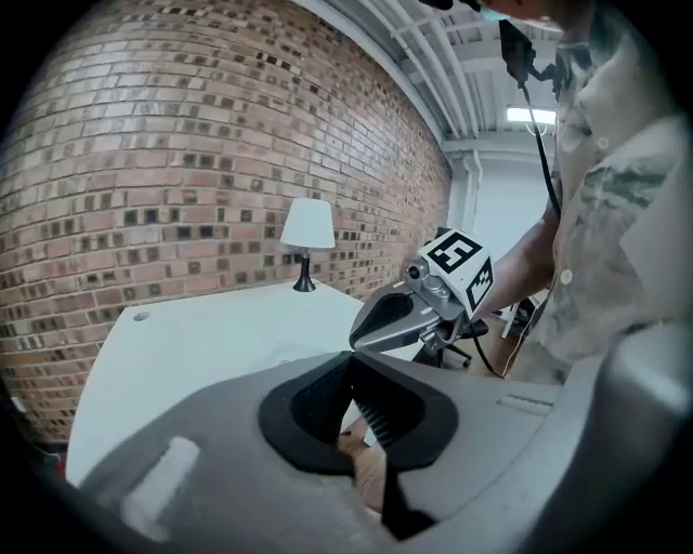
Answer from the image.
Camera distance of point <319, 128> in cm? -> About 60 centimeters.
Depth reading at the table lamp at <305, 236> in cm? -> About 53 centimeters.
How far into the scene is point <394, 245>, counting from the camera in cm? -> About 134 centimeters.
